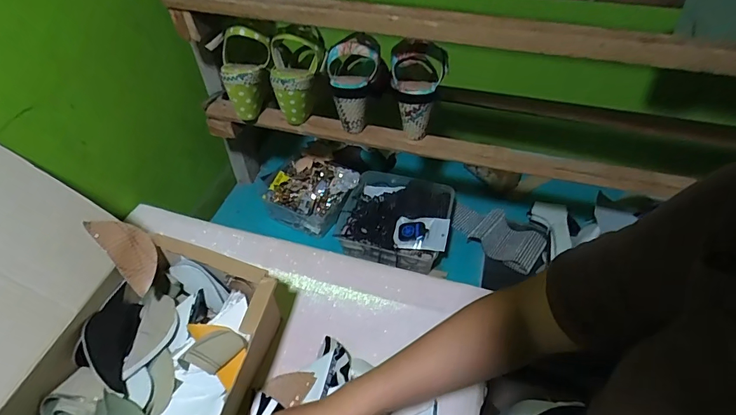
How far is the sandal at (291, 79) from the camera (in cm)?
67.1
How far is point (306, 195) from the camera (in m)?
0.83
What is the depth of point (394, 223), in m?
0.79
